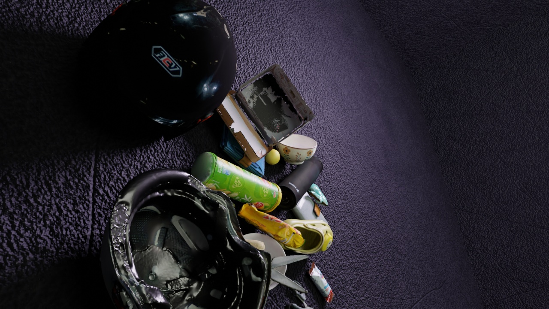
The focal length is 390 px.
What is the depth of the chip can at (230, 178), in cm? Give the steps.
Opposite edges: (193, 162), (279, 204)
Physical size parallel to the image plane ≈ 20.4 cm
Size in the image = √((279 − 193)² + (204 − 162)²) = 96 px
Depth = focal length × physical size ÷ size in the image = 390 × 20.4 ÷ 96 = 82.9 cm
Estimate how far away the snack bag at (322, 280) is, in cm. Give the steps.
Opposite edges: (311, 267), (331, 300)
Physical size parallel to the image plane ≈ 9.9 cm
Size in the image = √((331 − 311)² + (300 − 267)²) = 39 px
Depth = focal length × physical size ÷ size in the image = 390 × 9.9 ÷ 39 = 99.0 cm
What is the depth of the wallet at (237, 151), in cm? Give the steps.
Opposite edges: (221, 137), (264, 171)
Physical size parallel to the image plane ≈ 13.1 cm
Size in the image = √((264 − 221)² + (171 − 137)²) = 55 px
Depth = focal length × physical size ÷ size in the image = 390 × 13.1 ÷ 55 = 92.9 cm
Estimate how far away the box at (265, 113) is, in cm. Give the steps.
Opposite edges: (240, 162), (312, 111)
Physical size parallel to the image plane ≈ 21.8 cm
Size in the image = √((312 − 240)² + (162 − 111)²) = 88 px
Depth = focal length × physical size ÷ size in the image = 390 × 21.8 ÷ 88 = 96.6 cm
